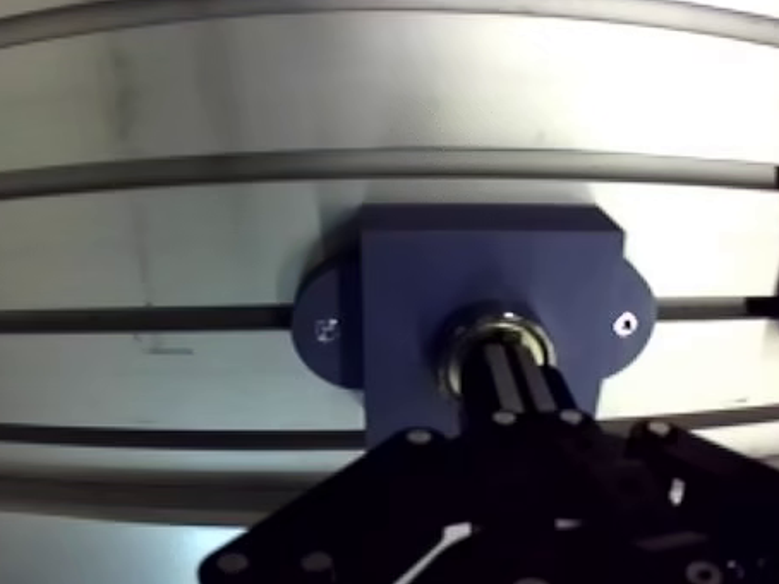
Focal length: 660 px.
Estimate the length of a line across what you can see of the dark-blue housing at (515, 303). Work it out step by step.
Actual span ≈ 11.4 cm
Opposite edges: (293, 336), (647, 284)
Apparent span = √((647 − 293)² + (336 − 284)²) = 358 px
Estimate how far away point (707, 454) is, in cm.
12.1
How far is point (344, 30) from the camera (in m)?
0.173
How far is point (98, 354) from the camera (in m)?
0.215
